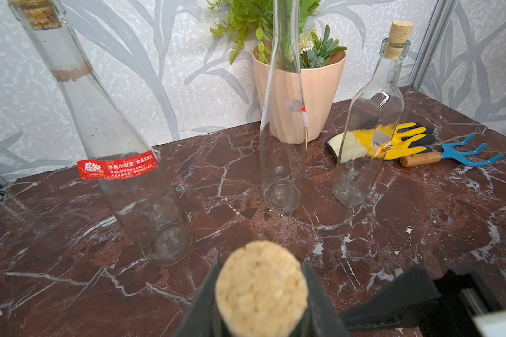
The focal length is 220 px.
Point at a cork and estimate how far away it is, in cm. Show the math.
Location: (261, 288)
Edges: (215, 293), (307, 293)
Apparent size = 307 - 215 = 92 px
Actual size ~ 2.7 cm
Distance = focal length * actual size / apparent size = 220 * 2.7 / 92 = 6.5 cm
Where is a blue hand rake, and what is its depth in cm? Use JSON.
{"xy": [431, 157], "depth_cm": 45.9}
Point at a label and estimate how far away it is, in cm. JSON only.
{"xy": [120, 169], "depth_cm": 22.1}
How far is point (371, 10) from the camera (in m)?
0.591
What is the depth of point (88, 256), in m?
0.349
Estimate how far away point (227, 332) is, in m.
0.068
